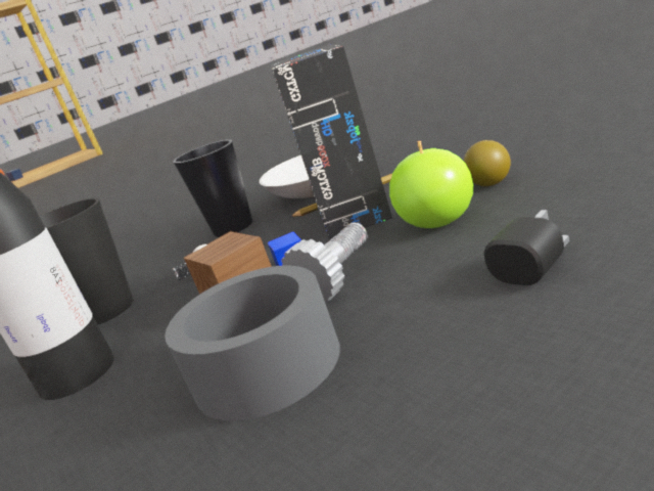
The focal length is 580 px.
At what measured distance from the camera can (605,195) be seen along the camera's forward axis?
17.82 inches

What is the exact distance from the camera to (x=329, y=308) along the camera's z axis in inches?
16.71

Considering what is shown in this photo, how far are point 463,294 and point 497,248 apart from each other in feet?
0.13

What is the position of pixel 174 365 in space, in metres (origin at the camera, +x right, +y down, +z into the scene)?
(-0.111, 0.087, 0.418)

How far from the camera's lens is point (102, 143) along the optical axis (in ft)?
6.73

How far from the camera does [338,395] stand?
32.7 centimetres

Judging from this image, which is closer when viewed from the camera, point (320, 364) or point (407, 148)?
point (320, 364)

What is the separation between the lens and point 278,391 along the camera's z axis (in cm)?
32.8

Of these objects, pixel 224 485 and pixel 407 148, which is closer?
pixel 224 485

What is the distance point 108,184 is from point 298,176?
2.077 feet

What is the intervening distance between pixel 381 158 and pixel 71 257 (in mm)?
406

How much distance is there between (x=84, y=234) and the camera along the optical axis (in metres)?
0.50

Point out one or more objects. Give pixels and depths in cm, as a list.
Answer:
- box (332,137): 51.4 cm
- cup (90,257): 50.9 cm
- bolt (326,258): 41.6 cm

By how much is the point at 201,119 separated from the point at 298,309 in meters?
1.57

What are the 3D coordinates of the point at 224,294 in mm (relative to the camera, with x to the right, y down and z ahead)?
(-70, 33, 394)

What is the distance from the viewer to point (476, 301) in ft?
1.22

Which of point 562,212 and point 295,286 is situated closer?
point 295,286

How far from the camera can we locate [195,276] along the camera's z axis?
477 millimetres
